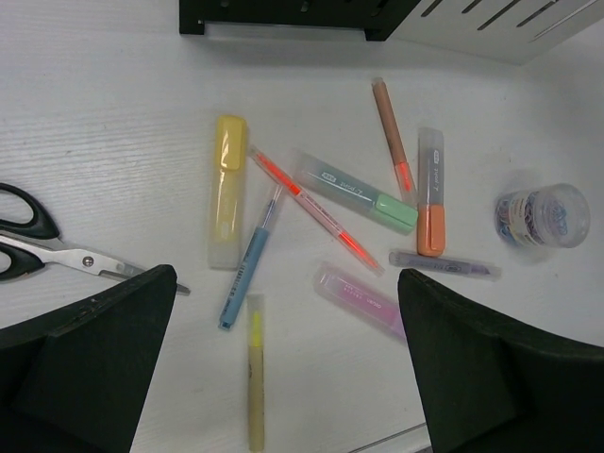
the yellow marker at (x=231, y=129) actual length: 4.5 inches
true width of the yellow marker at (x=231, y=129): 0.9 inches
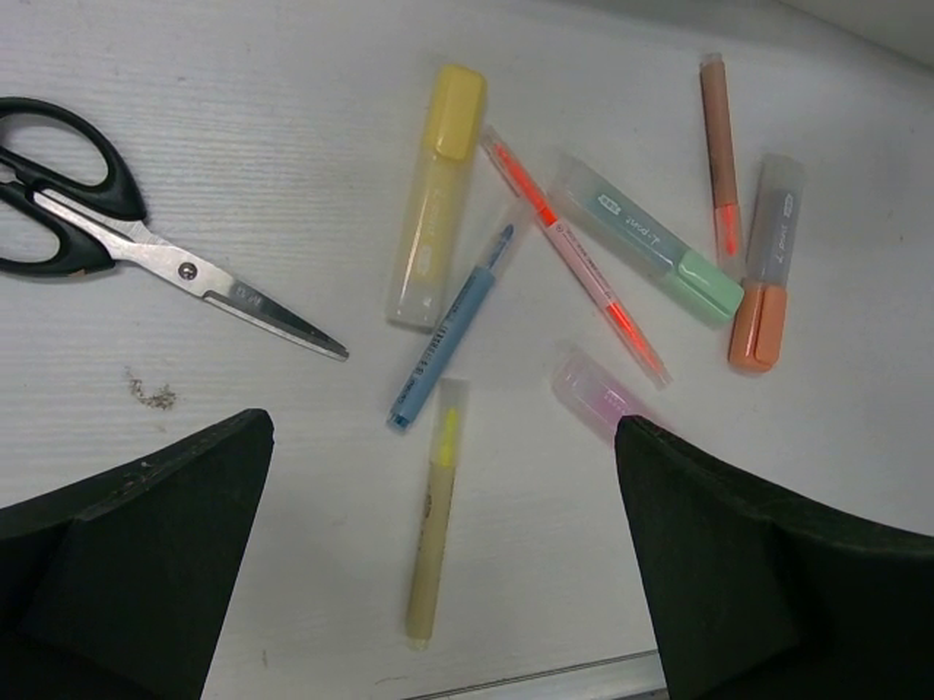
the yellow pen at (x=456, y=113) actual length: 4.5 inches
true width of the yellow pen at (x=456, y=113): 0.9 inches
